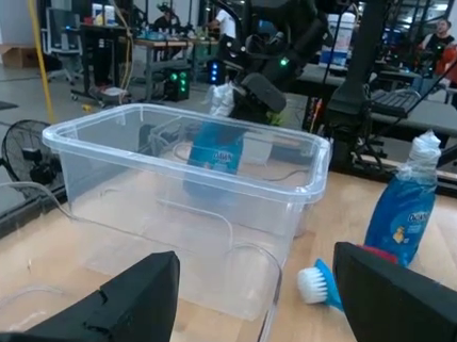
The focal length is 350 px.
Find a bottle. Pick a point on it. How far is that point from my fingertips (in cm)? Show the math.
Where the fingertips would meet: pixel (254, 255), depth ≈ 11.0 cm
Bottle: pixel (401, 217), depth ≈ 41.4 cm
Forward = object depth - fingertip depth = 41.4 - 11.0 = 30.4 cm
Right of the fingertips ≈ 20.6 cm
Down from the fingertips ≈ 0.8 cm
Total distance = √(forward² + right² + down²) = √(30.4² + 20.6² + 0.8²) = 36.7 cm
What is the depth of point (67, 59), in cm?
434.9
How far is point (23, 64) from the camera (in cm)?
515.5
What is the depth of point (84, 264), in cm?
38.5
